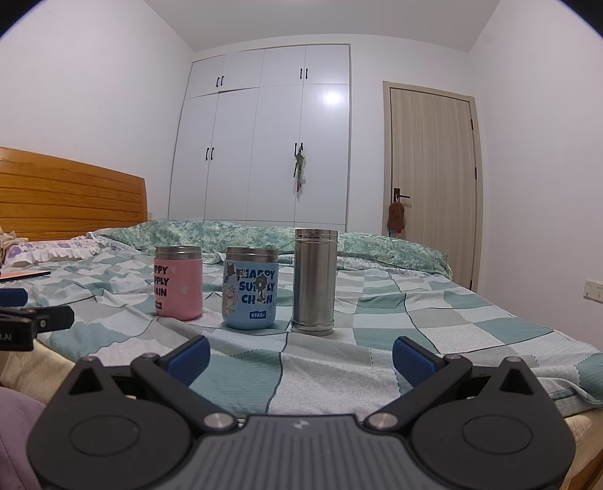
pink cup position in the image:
(178,283)
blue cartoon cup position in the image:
(250,288)
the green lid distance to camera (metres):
No green lid in view.
